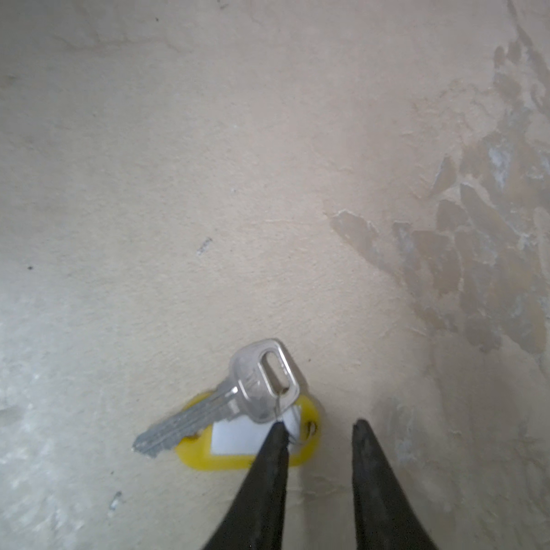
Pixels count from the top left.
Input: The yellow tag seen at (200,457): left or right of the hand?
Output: Left.
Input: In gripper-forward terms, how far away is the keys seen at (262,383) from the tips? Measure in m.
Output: Roughly 0.020 m.
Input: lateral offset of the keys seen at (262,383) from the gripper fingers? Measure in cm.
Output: Left by 2.0 cm.
